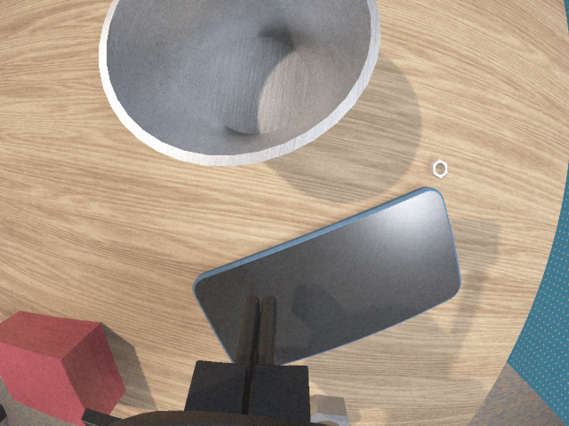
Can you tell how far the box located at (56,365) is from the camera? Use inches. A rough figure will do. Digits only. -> 5
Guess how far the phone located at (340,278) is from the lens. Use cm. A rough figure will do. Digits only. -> 17
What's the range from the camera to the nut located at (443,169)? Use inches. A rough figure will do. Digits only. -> 6
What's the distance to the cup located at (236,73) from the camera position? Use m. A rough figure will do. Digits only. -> 0.15
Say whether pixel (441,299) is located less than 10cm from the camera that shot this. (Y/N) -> N
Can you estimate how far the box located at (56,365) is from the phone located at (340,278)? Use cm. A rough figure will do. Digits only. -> 19
